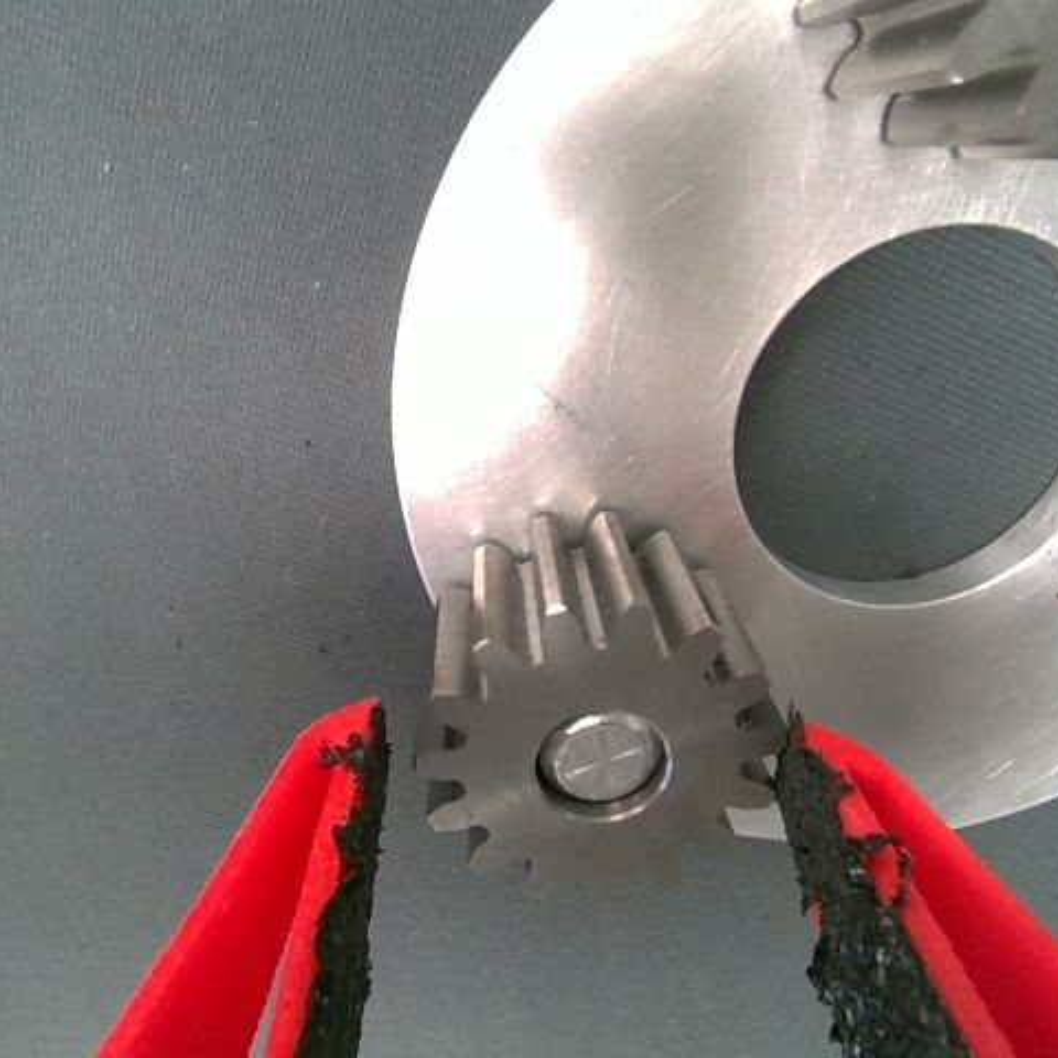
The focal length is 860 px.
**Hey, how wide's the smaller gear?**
Around 3.7 centimetres, I'd say.

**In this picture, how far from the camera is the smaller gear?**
Close to 9.1 centimetres.

